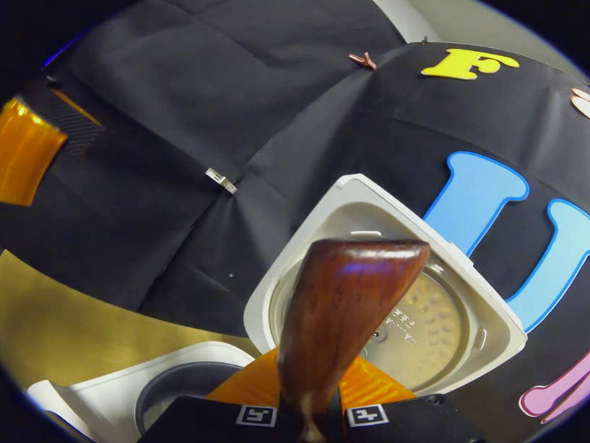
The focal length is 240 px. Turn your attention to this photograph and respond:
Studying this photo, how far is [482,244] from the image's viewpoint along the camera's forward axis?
0.26 metres

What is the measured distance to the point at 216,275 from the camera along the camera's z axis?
374 millimetres

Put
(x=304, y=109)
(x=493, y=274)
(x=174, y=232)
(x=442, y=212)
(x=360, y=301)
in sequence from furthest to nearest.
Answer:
(x=304, y=109) → (x=174, y=232) → (x=442, y=212) → (x=493, y=274) → (x=360, y=301)

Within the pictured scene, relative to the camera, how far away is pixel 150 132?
0.43m

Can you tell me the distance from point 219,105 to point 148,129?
184mm

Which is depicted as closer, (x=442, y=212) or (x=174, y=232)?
(x=442, y=212)

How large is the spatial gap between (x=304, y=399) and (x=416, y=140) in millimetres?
507

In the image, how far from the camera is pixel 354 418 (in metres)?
0.05

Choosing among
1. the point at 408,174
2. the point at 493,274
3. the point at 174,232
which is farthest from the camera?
the point at 174,232

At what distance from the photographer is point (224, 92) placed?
0.41 meters

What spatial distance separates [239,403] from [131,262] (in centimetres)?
55.6

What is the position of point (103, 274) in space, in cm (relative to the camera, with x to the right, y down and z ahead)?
(-54.7, 15.0, 48.0)

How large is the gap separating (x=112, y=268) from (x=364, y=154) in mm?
729

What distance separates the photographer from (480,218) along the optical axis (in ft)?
0.91

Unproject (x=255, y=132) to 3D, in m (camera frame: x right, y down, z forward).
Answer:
(-0.099, -0.256, 0.541)

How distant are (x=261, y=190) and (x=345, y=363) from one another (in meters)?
0.61

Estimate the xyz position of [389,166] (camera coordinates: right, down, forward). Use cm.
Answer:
(19.4, -13.5, 44.7)

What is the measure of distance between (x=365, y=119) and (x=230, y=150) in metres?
0.36

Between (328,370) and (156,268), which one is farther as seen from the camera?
(156,268)

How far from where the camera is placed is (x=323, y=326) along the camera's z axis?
0.06 meters

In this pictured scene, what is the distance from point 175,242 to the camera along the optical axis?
18.92 inches

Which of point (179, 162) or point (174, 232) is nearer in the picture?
point (179, 162)

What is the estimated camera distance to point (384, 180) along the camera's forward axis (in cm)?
44.4
